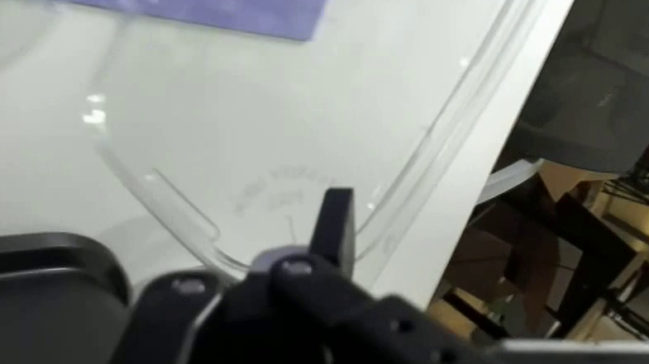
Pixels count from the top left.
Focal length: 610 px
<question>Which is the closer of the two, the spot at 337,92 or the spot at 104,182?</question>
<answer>The spot at 104,182</answer>
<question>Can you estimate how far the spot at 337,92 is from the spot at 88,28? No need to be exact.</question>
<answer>About 20 centimeters</answer>
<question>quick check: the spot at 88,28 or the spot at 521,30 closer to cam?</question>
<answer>The spot at 88,28</answer>
